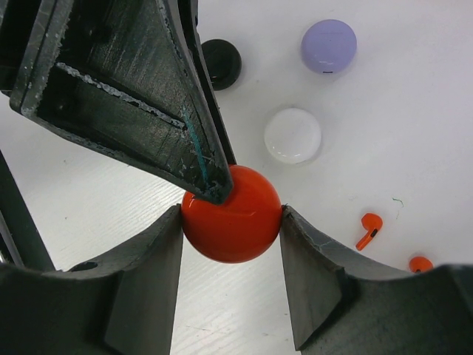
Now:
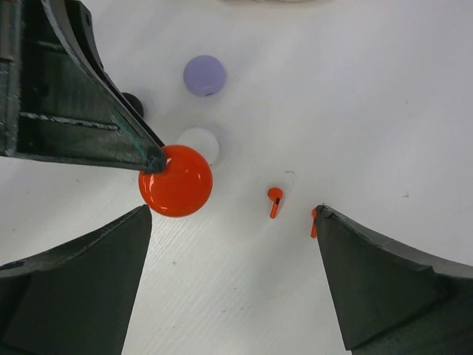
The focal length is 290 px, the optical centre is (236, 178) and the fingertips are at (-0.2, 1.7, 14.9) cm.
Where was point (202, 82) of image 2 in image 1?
[323, 54]
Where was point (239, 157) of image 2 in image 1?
[340, 161]
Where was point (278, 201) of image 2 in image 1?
[375, 233]
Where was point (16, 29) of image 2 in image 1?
out of view
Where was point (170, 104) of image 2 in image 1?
[274, 70]
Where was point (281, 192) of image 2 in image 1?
[381, 223]
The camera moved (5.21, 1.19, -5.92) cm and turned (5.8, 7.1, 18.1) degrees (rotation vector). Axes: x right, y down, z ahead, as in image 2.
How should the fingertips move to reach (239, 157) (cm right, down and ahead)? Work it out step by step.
Match in image 1: (340, 161)
Lens distortion: small
Without the rotation = (340, 161) rotated by (-5.8, -7.1, -18.1) degrees = (296, 165)
Shift in x = 296 - 239 = 57 px
Pixels from centre = 296 - 236 = 60 px
Depth = (focal length * move right - pixels from centre * move ahead) / shift = (290 * 5.21 - 60 * (-5.92)) / 57 = (1510.9 - (-355.2)) / 57 = 1866.1 / 57 = 32.7 cm
Right of the camera = (x - centre x) * depth / focal length = (239 - 236) * 32.7 / 290 = 0.3 cm
Down from the camera = (y - centre y) * depth / focal length = (157 - 178) * 32.7 / 290 = -2.4 cm
Offset = (right, down, depth) - fingertips = (0.3, -2.4, 32.7) - (-0.2, 1.7, 14.9) = (0.5, -4.1, 17.8) cm
Between the fingers? no
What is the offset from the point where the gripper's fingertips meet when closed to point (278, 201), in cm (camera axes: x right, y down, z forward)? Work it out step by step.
Match in image 1: (375, 233)
Lens distortion: small
Without the rotation = (375, 233) rotated by (-5.8, -7.1, -18.1) degrees = (350, 221)
Shift in x = 350 - 278 = 72 px
Pixels from centre = 350 - 236 = 114 px
Depth = (focal length * move right - pixels from centre * move ahead) / shift = (290 * 5.21 - 114 * (-5.92)) / 72 = (1510.9 - (-674.88)) / 72 = 2185.78 / 72 = 30.4 cm
Right of the camera = (x - centre x) * depth / focal length = (278 - 236) * 30.4 / 290 = 4.4 cm
Down from the camera = (y - centre y) * depth / focal length = (201 - 178) * 30.4 / 290 = 2.4 cm
Offset = (right, down, depth) - fingertips = (4.4, 2.4, 30.4) - (-0.2, 1.7, 14.9) = (4.6, 0.7, 15.5) cm
Between the fingers? no
